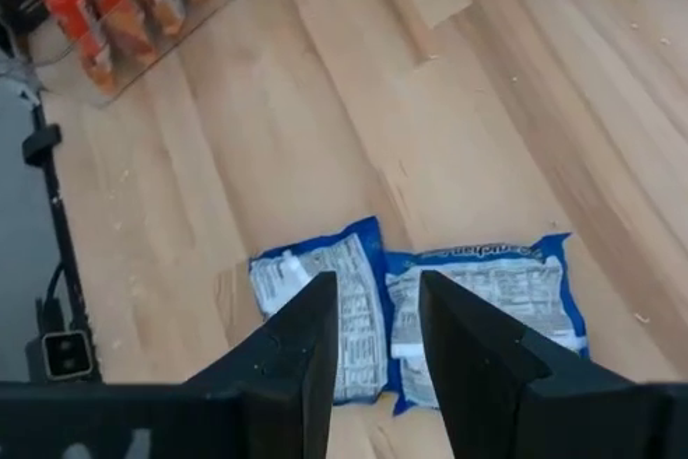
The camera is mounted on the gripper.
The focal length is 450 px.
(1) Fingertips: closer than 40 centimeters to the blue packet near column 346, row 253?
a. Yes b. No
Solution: a. Yes
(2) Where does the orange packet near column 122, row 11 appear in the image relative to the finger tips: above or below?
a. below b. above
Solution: b. above
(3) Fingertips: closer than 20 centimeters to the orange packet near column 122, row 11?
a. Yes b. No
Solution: b. No
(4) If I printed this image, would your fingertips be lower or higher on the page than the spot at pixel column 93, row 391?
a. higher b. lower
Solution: a. higher
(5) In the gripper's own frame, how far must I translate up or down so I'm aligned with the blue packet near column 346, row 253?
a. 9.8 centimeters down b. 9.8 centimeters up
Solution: a. 9.8 centimeters down
